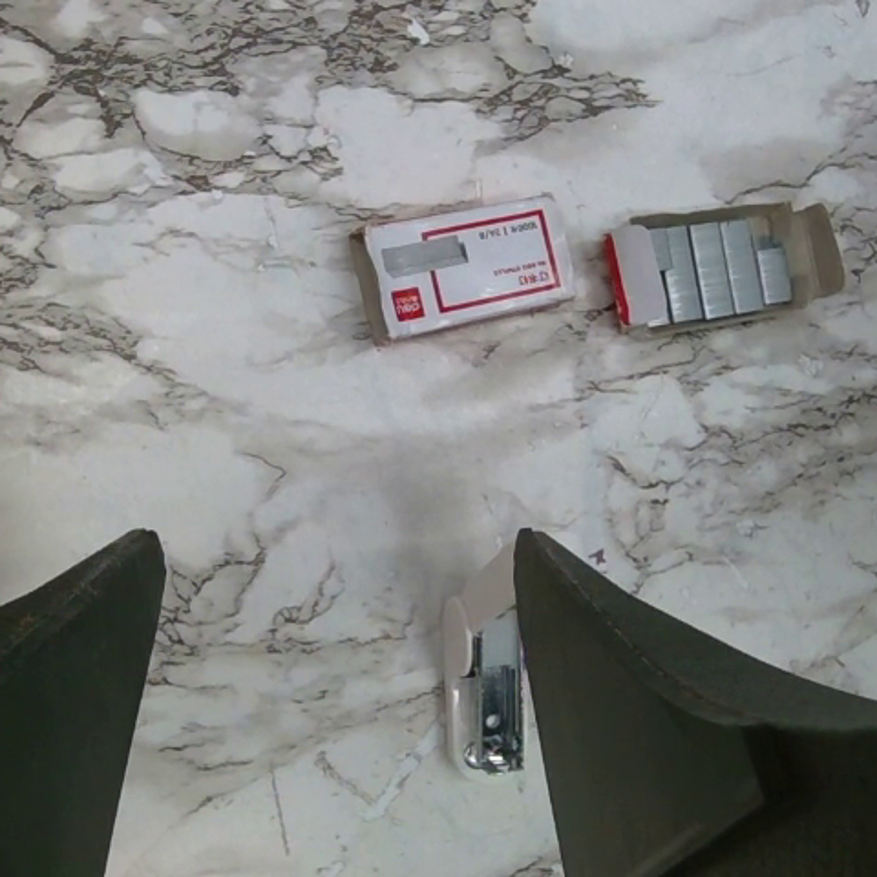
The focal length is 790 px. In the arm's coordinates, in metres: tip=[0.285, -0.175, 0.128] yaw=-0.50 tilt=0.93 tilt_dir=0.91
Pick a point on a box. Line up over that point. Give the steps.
Box: at (461, 265)
Where the gripper would land: (275, 520)
Gap right in the picture ≈ 0.058 m
Gap up in the picture ≈ 0.083 m
Picture right, in the arm's axes = (cos(yaw), sin(yaw)) = (cos(-0.50), sin(-0.50)) = (0.878, -0.479)
Picture up, in the arm's axes = (-sin(yaw), cos(yaw)) = (0.479, 0.878)
Move = gap right × picture right + gap up × picture up = 0.058 × (0.878, -0.479) + 0.083 × (0.479, 0.878) = (0.091, 0.045) m
Goal = tip + move = (0.285, -0.175) + (0.091, 0.045) = (0.376, -0.130) m
Length of the move = √(0.091² + 0.045²) = 0.102 m
Lined up before the move (within 0.02 m)? 0.102 ≥ 0.02, so no
